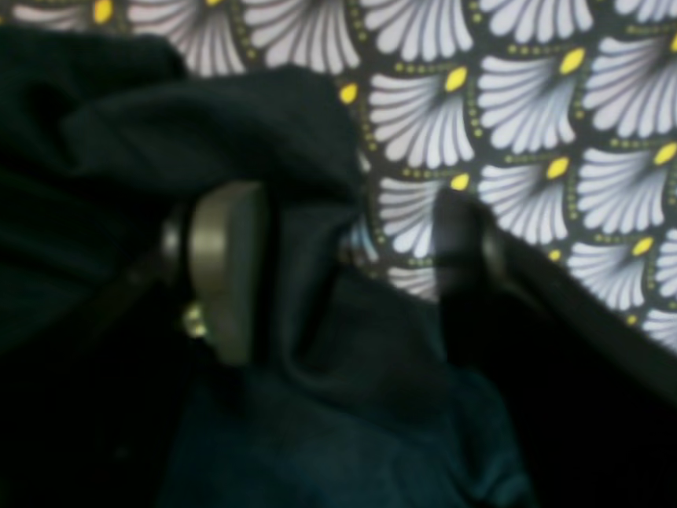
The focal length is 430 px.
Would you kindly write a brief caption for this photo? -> Gripper over dark cloth on patterned surface
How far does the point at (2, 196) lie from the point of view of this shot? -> 10.6 cm
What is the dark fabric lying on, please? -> A fan-patterned surface
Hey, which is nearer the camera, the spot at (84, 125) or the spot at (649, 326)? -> The spot at (84, 125)
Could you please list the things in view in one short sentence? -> A dark teal cloth, a surface with a white and yellow fan pattern, and two blurry dark gripper fingers are in view.
